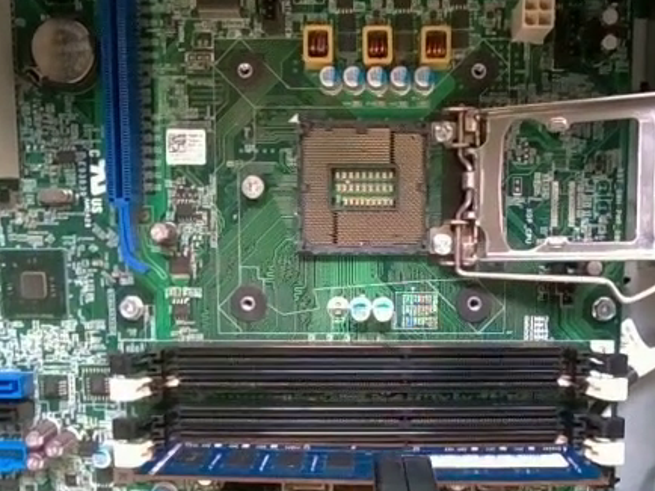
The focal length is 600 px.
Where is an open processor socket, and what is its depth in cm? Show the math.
Position in the image: (362, 183)
Endpoints: (363, 123), (363, 253)
Size in pixels = 253 − 123 = 130 px
Physical size ≈ 4.1 cm
Depth = focal length × physical size / size in pixels = 600 × 4.1 / 130 = 18.9 cm
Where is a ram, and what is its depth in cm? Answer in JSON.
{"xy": [270, 460], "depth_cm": 18.8}
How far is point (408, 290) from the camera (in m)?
0.20
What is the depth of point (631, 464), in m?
0.21
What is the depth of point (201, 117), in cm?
19.3
